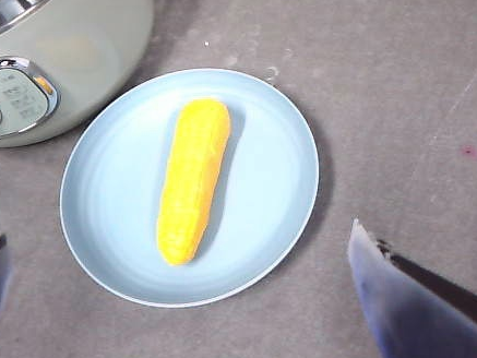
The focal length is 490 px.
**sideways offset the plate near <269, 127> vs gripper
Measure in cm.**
Right by 6.8 cm.

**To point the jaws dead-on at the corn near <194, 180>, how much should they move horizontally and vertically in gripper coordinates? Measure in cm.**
Right by 0.8 cm / down by 7.2 cm.

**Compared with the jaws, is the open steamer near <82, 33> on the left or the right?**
Left.

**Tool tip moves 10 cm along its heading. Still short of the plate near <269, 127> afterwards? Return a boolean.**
True

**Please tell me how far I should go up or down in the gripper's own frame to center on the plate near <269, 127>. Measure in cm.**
Down by 4.9 cm.

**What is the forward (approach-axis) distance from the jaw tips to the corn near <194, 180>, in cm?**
20.1 cm.

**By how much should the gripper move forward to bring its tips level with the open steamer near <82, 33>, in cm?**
26.4 cm.

